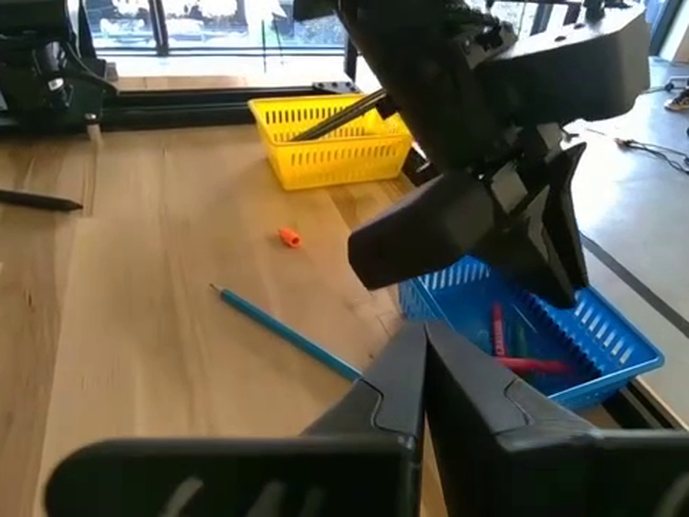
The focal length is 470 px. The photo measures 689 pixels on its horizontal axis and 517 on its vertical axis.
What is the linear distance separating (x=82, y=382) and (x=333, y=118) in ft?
1.164

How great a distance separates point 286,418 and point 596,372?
19.9 centimetres

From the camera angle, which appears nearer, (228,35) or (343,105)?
(343,105)

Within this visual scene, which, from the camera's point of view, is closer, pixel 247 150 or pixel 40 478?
pixel 40 478

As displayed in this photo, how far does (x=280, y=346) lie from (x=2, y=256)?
22.7cm

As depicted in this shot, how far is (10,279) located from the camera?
34.8 cm

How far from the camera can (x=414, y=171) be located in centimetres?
49.3

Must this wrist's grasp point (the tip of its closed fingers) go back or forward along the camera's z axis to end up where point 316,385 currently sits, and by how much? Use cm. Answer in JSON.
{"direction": "forward", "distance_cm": 18.3}

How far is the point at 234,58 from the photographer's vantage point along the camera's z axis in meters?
3.334

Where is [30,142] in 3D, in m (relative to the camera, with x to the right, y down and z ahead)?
(-0.322, -0.119, 0.504)

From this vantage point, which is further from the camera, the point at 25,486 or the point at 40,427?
the point at 40,427

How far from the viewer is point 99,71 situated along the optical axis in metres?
0.605

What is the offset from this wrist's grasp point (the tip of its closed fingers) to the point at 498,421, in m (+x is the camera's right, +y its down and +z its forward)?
(0.001, 0.003, -0.048)

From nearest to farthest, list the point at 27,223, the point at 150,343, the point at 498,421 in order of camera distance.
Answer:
the point at 498,421, the point at 150,343, the point at 27,223

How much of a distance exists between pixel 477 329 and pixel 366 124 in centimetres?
30.9

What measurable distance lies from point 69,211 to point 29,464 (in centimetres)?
23.5

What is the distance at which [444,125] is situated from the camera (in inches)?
8.30

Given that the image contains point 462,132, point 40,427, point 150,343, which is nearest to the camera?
point 462,132

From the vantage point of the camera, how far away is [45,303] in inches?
13.04

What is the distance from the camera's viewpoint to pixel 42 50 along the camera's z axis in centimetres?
48.6

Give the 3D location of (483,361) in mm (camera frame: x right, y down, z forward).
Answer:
(24, 18, 80)

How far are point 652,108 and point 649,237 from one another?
1.907 metres

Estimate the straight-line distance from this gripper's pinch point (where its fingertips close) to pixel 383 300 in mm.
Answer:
247

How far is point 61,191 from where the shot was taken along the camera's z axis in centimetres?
44.0

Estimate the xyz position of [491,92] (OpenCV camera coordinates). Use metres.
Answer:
(0.067, -0.075, 0.206)

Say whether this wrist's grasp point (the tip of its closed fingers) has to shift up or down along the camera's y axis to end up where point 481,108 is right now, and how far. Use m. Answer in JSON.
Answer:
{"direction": "up", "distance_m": 0.086}

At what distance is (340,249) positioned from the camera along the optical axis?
400mm
